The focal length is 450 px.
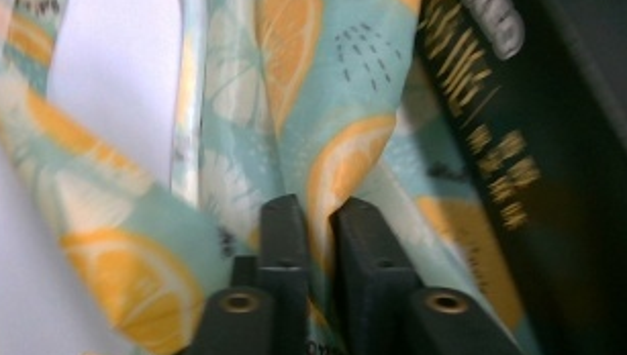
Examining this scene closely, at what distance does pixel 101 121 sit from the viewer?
0.135 metres

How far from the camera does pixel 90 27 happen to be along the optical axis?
153 millimetres

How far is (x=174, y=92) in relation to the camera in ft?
0.453

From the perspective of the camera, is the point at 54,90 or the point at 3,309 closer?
the point at 3,309

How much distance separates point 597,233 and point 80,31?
0.165 m

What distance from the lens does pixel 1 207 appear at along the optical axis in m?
0.119

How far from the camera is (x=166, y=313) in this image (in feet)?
0.292

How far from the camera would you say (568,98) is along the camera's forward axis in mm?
105

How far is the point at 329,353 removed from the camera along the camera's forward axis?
0.283 feet

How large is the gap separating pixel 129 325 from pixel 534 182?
0.335 ft

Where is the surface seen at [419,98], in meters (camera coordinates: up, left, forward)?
(0.026, -0.035, 0.153)

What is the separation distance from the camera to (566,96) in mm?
106

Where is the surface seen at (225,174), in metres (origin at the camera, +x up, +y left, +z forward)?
(0.001, 0.024, 0.118)

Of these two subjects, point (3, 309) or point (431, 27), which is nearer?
point (3, 309)

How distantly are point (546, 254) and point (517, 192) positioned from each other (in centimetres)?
1.7

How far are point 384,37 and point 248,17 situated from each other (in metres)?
0.058

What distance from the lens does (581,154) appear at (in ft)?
0.342

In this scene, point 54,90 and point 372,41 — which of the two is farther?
point 54,90

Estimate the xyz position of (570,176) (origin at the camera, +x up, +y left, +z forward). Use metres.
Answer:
(0.000, -0.059, 0.107)

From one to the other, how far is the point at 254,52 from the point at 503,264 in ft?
0.316

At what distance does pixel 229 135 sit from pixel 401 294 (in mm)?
70
